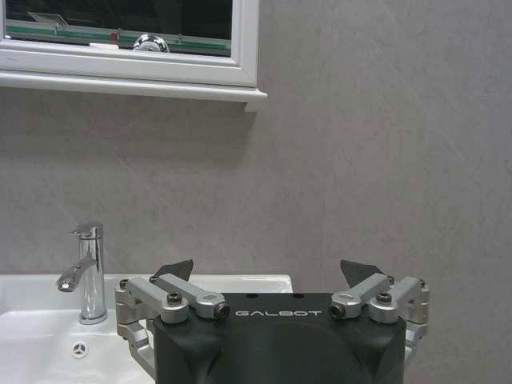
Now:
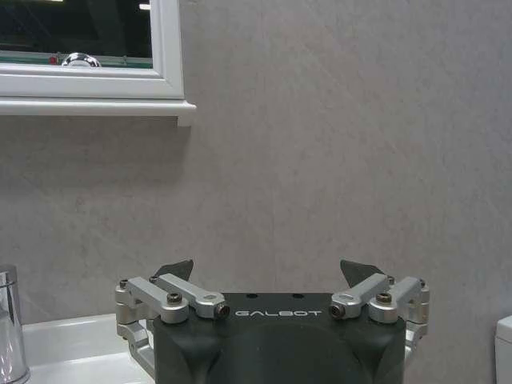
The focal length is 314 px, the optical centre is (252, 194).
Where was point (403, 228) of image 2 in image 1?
[453, 228]
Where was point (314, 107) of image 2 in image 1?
[375, 101]
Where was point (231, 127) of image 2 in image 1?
[293, 115]
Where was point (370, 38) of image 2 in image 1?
[442, 34]
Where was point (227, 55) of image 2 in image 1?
[296, 46]
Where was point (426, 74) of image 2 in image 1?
[498, 73]
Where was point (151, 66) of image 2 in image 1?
[229, 55]
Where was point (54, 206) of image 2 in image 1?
[132, 175]
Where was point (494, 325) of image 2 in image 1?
out of view
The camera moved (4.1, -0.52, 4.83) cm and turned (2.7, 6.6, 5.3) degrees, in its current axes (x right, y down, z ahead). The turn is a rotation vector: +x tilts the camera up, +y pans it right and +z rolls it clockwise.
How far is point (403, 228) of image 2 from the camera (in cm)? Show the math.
In image 1: (453, 228)
Lens distortion: small
Corrected for the turn = (453, 228) rotated by (-2.7, -6.6, -5.3) degrees = (409, 224)
Parallax in x = 409 - 403 = 6 px, too small to triangulate
Depth: about 76.7 cm
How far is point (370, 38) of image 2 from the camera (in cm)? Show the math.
In image 1: (442, 34)
Lens distortion: small
Corrected for the turn = (442, 34) rotated by (-2.7, -6.6, -5.3) degrees = (379, 47)
Parallax in x = 379 - 370 = 9 px, too small to triangulate
Depth: about 74.6 cm
